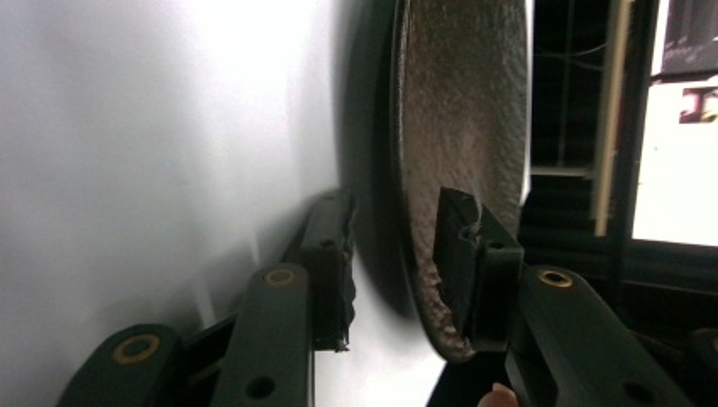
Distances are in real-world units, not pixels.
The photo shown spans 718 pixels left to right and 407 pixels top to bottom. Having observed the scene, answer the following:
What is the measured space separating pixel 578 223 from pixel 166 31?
75.50 inches

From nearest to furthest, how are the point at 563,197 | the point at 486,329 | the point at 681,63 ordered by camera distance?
the point at 486,329
the point at 681,63
the point at 563,197

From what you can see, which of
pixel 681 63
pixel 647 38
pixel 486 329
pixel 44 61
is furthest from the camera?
pixel 681 63

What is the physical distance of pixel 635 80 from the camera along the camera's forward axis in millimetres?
1068

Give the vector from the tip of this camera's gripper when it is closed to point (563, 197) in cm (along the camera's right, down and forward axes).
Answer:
(93.2, -3.2, 157.4)

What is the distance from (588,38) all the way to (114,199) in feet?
6.369

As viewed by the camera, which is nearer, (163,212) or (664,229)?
(163,212)

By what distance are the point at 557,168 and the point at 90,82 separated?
183.4 centimetres

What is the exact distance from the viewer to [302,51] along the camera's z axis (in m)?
0.105

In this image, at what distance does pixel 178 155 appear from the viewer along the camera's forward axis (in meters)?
0.077

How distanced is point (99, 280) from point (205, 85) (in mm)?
44

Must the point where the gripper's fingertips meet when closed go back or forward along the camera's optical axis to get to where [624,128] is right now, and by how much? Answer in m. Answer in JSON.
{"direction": "forward", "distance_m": 1.007}

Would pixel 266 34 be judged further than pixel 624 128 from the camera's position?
No

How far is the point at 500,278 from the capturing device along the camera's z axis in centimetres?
7.4

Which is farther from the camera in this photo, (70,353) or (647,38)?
(647,38)

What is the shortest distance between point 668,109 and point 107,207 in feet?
5.688

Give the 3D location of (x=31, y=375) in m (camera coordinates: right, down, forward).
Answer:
(-0.054, 0.028, 0.060)

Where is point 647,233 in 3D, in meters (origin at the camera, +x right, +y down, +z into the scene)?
(1.144, 0.119, 1.444)

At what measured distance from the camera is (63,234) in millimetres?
61

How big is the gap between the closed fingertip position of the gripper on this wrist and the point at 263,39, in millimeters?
61

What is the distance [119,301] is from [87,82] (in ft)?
0.131

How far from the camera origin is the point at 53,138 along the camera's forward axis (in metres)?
0.059

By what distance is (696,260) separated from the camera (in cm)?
160.9

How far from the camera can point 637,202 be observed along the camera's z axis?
1433mm

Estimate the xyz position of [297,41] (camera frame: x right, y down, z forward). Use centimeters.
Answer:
(-1.7, -4.5, 10.3)

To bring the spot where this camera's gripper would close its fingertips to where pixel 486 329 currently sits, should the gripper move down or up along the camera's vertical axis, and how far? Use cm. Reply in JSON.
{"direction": "down", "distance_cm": 2.0}

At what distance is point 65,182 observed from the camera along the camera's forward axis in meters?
0.061
